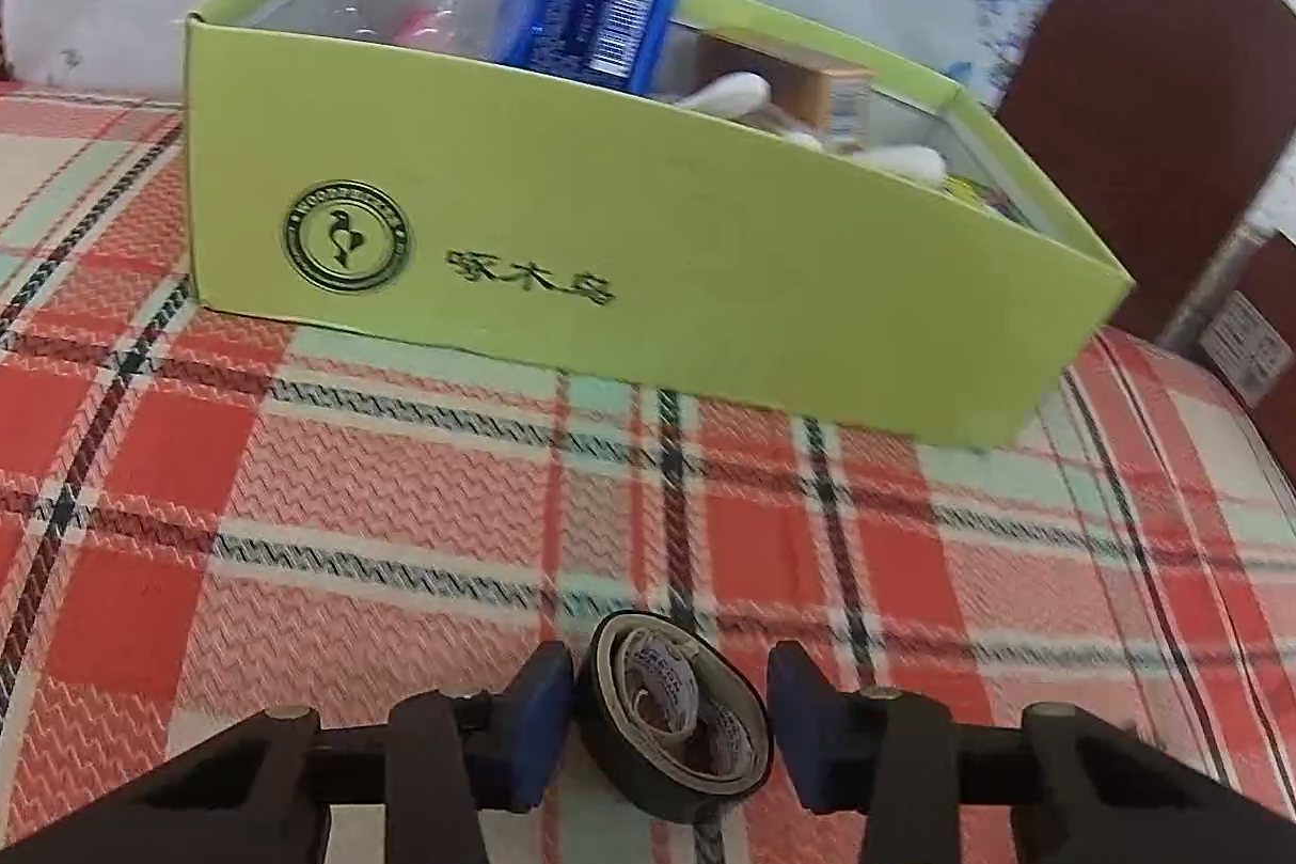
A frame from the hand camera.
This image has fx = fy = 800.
How broad is the black tape roll at (661, 772) in metres? Roughly is fine. Number only. 0.04
what depth is the blue case at (584, 16) at
Report lengths in metres. Roughly is fine. Number only. 0.24
Depth to the black tape roll at (661, 772), please. Report lengths in metres. Roughly is fine. Number only. 0.14
